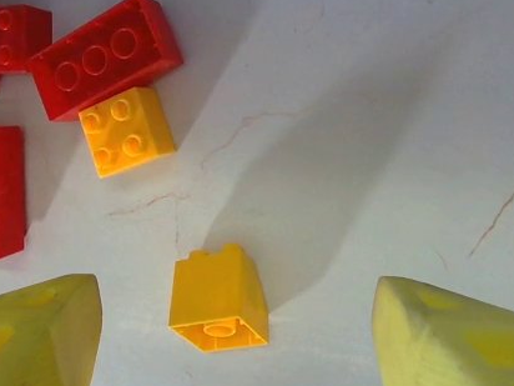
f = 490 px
- If the orange brick seen at (125,130) slid a bit rightward in the camera's view, would the room between it and the gripper become larger or smaller?
- Smaller
- Would a block dropped immediately to the image-left of the yellow brick seen at (218,299) crowd the space between the yellow brick seen at (218,299) and the orange brick seen at (125,130)?
- Yes
